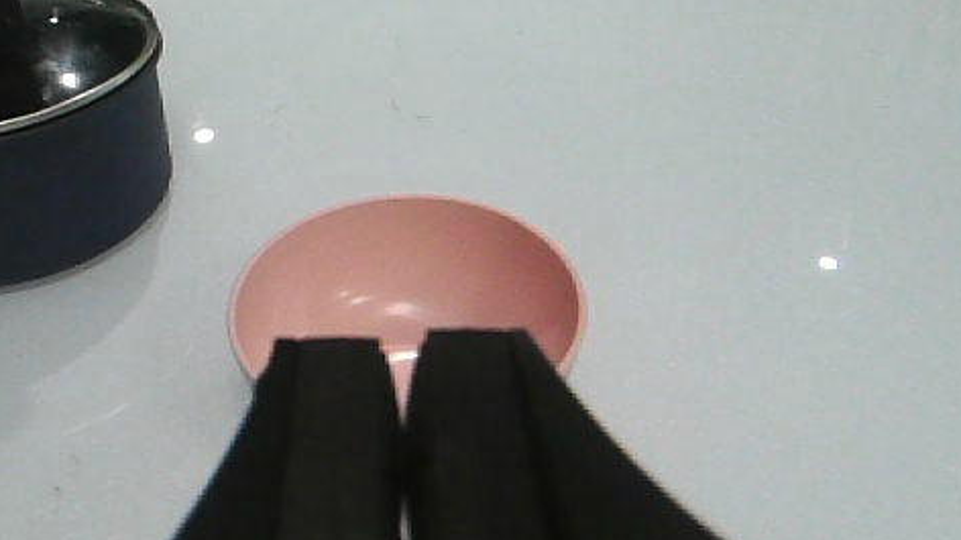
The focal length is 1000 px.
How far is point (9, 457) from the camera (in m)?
0.39
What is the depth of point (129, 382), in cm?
42.7
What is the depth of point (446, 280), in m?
0.44
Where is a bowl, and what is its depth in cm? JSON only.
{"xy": [391, 270], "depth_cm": 43.9}
